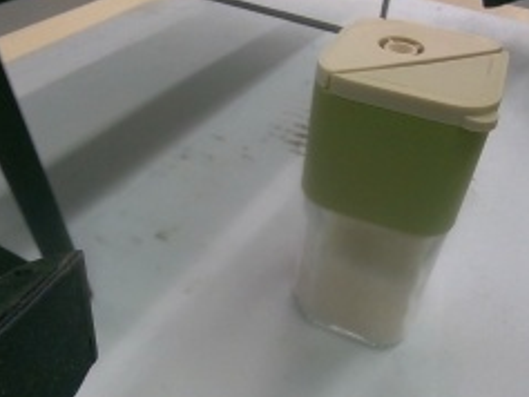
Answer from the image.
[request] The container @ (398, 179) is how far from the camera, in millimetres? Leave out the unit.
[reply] 163
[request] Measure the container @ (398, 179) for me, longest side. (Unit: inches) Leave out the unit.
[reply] 5.3
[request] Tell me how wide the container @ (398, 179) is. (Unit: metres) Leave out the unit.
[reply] 0.057
